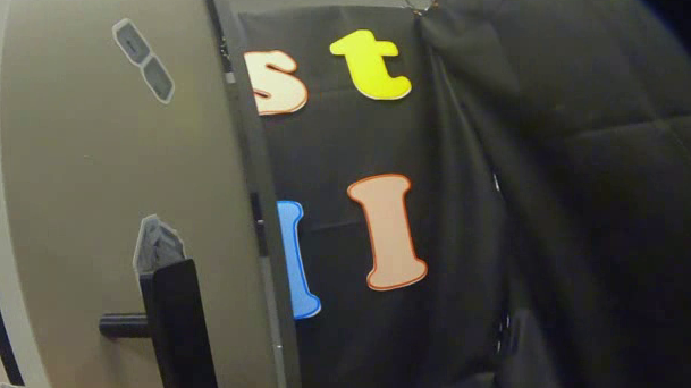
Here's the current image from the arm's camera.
* **camera-nearest of the spot at (x=325, y=371) and the spot at (x=416, y=163):** the spot at (x=325, y=371)
* **distance camera to the spot at (x=309, y=150):** 90.6 centimeters
* **the spot at (x=301, y=114) depth estimate:** 92.4 centimeters
* **lens-to-spot at (x=474, y=329) distance:** 89.7 centimeters
* **Euclidean distance the spot at (x=301, y=114) to the spot at (x=464, y=79):** 47.6 centimeters
* **lens-to-spot at (x=477, y=89) distance:** 90.5 centimeters
